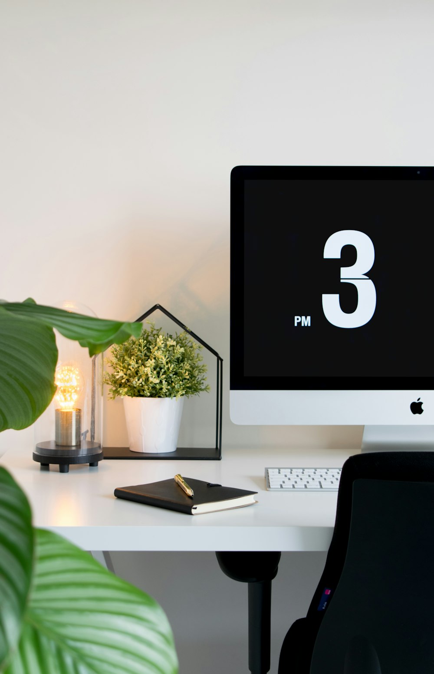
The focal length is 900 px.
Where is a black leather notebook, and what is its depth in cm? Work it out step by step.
Pixel: (187, 503)
Edges: (114, 492), (256, 501)
Size in the image = √((256 - 114)² + (501 - 492)²) = 142 px
True size ≈ 20.1 cm
Depth = focal length × true size / size in the image = 900 × 20.1 / 142 = 127.4 cm
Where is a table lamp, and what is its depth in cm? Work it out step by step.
Pixel: (72, 406)
Edges: (65, 471), (83, 305)
Size in the image = √((83 - 65)² + (471 - 305)²) = 167 px
True size ≈ 28.4 cm
Depth = focal length × true size / size in the image = 900 × 28.4 / 167 = 153.1 cm
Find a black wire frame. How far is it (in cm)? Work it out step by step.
Pixel: (181, 449)
Edges: (172, 459), (195, 333)
Size in the image = √((195 - 172)² + (459 - 333)²) = 128 px
True size ≈ 22.4 cm
Depth = focal length × true size / size in the image = 900 × 22.4 / 128 = 157.5 cm
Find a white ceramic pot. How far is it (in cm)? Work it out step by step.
Pixel: (153, 423)
Edges: (130, 449), (181, 396)
Size in the image = √((181 - 130)² + (449 - 396)²) = 74 px
True size ≈ 12.8 cm
Depth = focal length × true size / size in the image = 900 × 12.8 / 74 = 155.7 cm
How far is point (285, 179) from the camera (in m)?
1.497
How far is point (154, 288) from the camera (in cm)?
170.3
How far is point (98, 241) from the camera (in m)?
1.698
